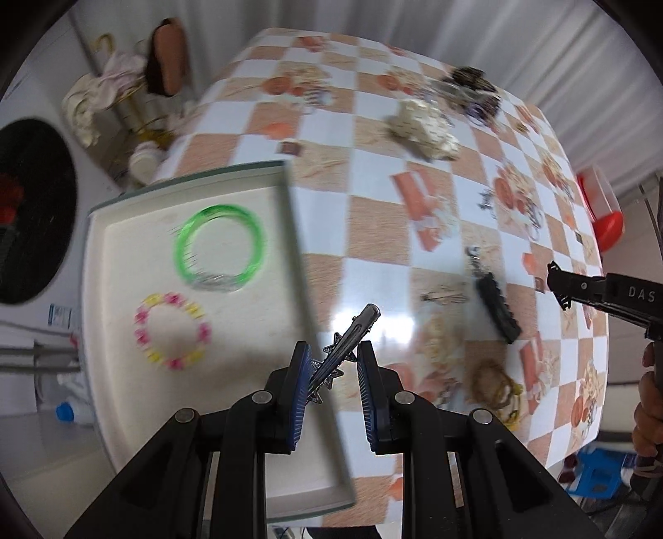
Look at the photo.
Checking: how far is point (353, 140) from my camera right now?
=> Roughly 26.4 centimeters.
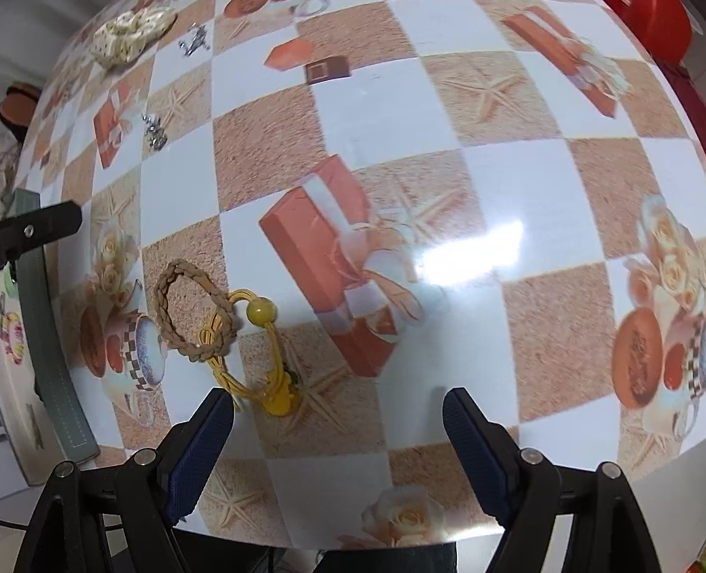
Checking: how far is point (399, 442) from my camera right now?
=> Roughly 13.2 centimeters.
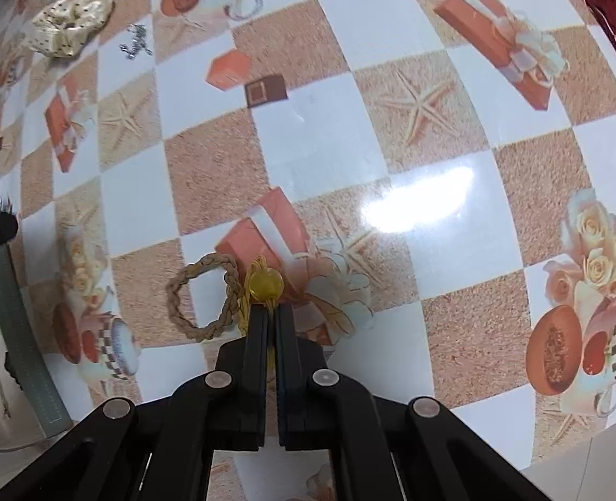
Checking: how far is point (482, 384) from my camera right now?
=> Roughly 15.5 centimeters.
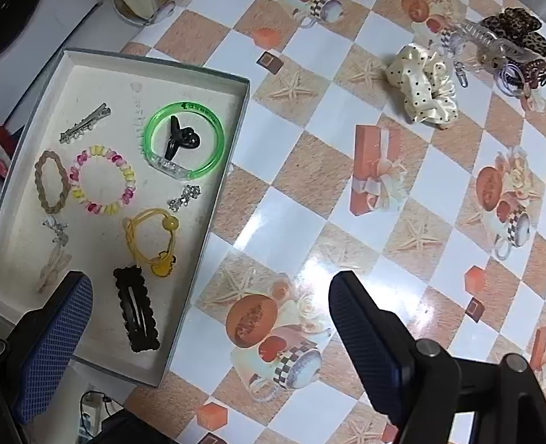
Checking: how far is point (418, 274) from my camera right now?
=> Roughly 33.5 centimeters.
